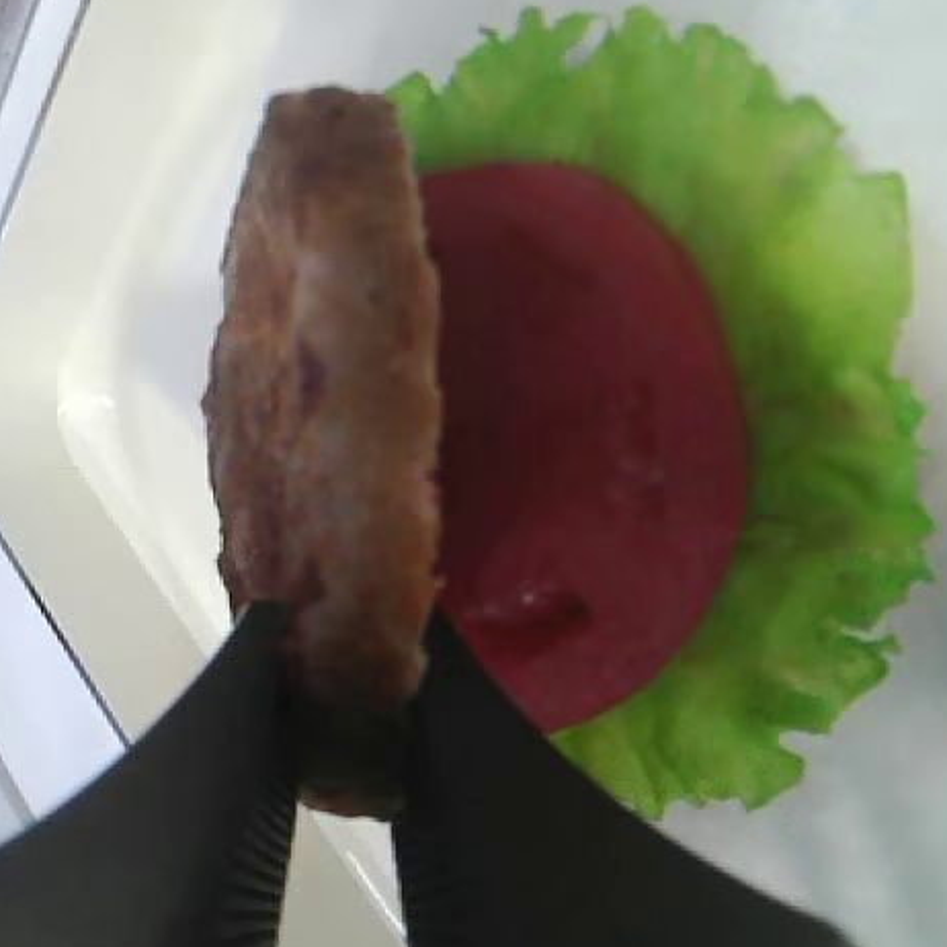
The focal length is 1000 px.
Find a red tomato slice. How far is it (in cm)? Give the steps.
Position in the image: (599, 464)
Edges: (578, 168), (600, 715)
Size in the image = √((600 − 578)² + (715 − 168)²) = 547 px
True size ≈ 7.6 cm
Depth = focal length × true size ÷ size in the image = 1000 × 7.6 ÷ 547 = 13.9 cm
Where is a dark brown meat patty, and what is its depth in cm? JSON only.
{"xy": [326, 400], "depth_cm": 9.2}
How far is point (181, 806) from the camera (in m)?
0.073
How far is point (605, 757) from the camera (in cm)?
14.8
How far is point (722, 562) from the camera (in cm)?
13.0
